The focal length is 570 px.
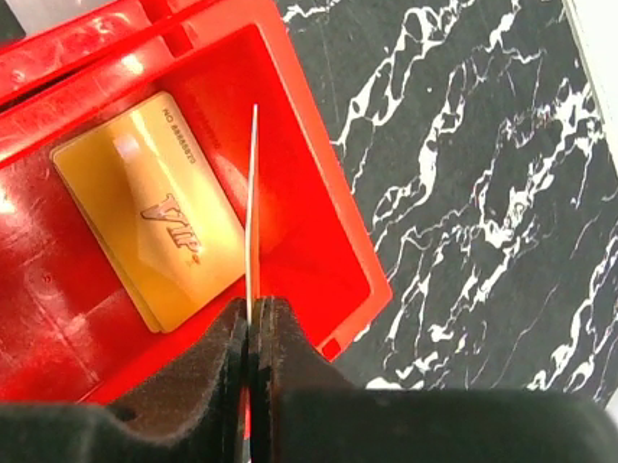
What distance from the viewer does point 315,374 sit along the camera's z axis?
0.301 feet

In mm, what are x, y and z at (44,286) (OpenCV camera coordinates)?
(-98, 20, 205)

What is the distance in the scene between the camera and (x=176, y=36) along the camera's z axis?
14.8 centimetres

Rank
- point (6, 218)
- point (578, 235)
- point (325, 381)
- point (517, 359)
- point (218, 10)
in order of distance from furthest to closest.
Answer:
point (578, 235)
point (517, 359)
point (6, 218)
point (218, 10)
point (325, 381)

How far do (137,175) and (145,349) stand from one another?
2.85 inches

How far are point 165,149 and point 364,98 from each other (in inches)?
4.70

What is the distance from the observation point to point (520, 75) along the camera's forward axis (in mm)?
378

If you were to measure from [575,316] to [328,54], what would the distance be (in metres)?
0.308

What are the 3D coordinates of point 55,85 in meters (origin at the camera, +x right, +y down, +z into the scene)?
(-0.060, -0.035, 0.133)

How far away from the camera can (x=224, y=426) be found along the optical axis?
3.62 inches

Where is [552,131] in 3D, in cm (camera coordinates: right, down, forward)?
(17.1, -7.0, 40.8)

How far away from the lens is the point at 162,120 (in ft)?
0.726

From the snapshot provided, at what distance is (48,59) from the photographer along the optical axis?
0.130 meters

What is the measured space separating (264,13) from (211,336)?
0.321 feet

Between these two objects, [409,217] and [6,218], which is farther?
[409,217]

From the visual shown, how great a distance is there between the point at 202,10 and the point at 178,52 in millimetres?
14

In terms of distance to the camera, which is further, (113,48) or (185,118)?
(185,118)

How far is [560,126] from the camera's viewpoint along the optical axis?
16.27 inches

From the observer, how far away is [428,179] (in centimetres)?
33.4

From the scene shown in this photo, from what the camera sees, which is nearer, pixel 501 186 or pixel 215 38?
pixel 215 38

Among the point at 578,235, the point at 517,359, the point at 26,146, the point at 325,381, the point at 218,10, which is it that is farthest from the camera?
the point at 578,235

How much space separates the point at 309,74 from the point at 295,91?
0.108 m

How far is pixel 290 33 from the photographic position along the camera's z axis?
0.873 feet
